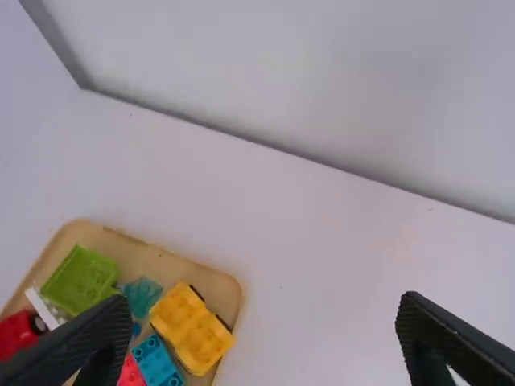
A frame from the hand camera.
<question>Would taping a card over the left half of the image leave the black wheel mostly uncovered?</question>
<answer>No</answer>
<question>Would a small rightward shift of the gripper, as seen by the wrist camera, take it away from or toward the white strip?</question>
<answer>Away from</answer>
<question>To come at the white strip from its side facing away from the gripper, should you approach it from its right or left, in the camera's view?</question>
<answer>Left</answer>
